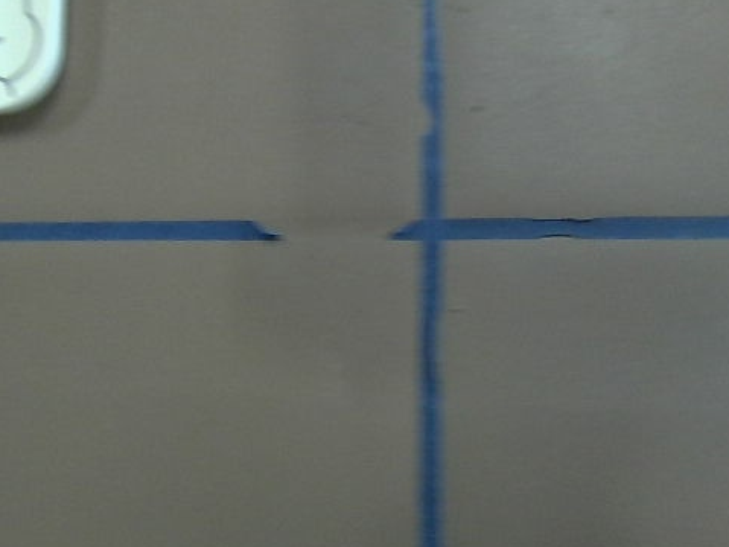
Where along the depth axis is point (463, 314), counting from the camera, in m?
0.321 m.
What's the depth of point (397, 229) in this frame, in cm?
33.3 cm.
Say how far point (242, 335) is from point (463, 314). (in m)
0.106 m.
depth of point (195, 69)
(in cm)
36.6 cm.
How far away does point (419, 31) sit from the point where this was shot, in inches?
13.6 in.
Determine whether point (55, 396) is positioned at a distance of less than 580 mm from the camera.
Yes.
